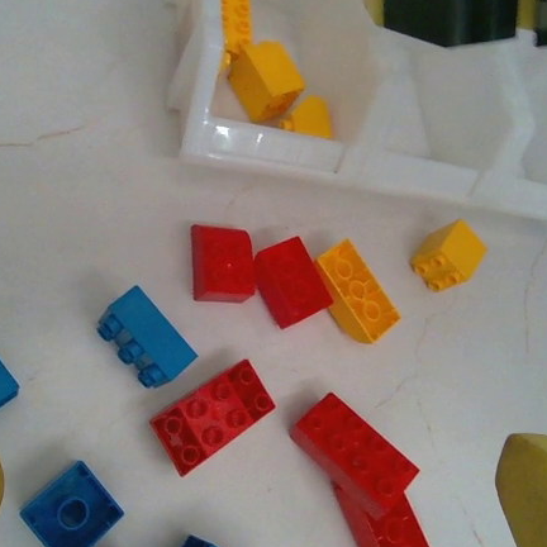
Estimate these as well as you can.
- Left/right offset of the tray at (271, 147) with respect to the end effector, in meters?
- 0.016 m to the right
- how far in front of the tool tip is the tray at (271, 147), along the approach
[A] 0.391 m
[B] 0.235 m
[C] 0.141 m
- [B] 0.235 m
- In the robot's wrist image, does the tool tip move up or down to aim at the tray at (271, 147)?
[A] down
[B] up
- [B] up
